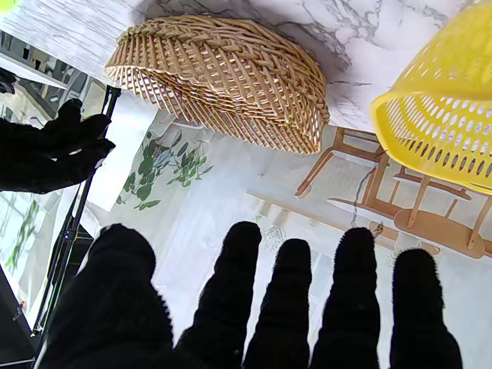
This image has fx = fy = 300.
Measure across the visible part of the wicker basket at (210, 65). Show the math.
True size: about 24.1 cm
Edges: (120, 36), (327, 109)
Size in the image = sqrt((327 - 120)^2 + (109 - 36)^2) = 219 px
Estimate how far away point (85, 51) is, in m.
0.618
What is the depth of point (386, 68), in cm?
26.6
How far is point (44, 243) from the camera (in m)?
1.494
